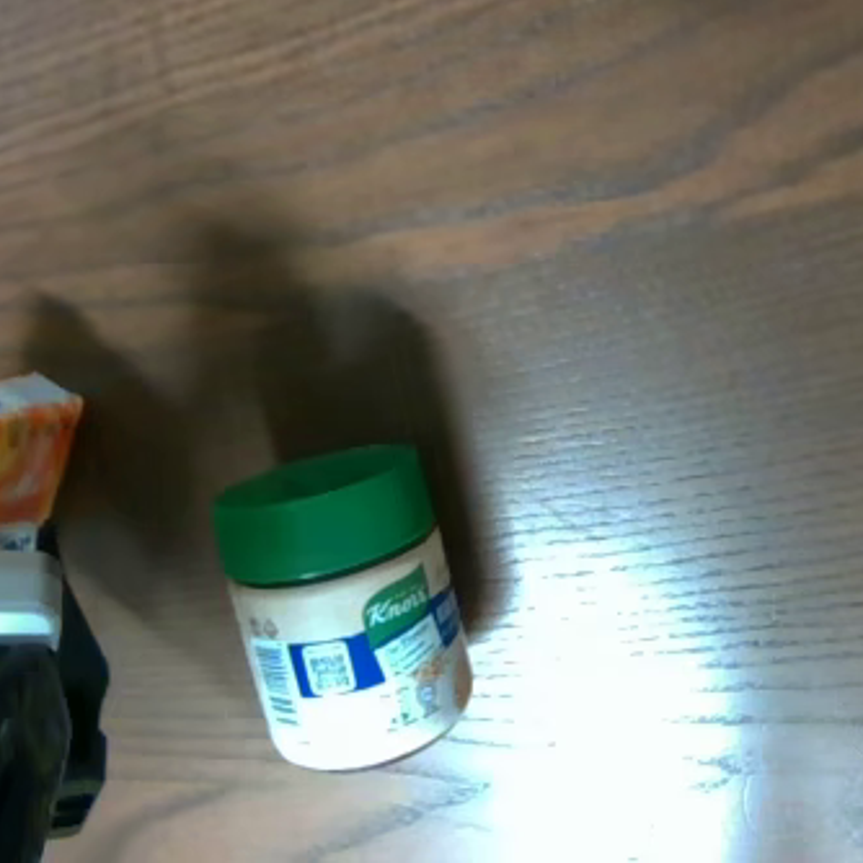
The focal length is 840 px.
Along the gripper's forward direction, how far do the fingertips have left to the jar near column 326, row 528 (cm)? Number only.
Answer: 12.3
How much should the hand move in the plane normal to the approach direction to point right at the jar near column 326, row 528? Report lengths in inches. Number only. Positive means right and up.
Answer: [-1.5, -2.3]
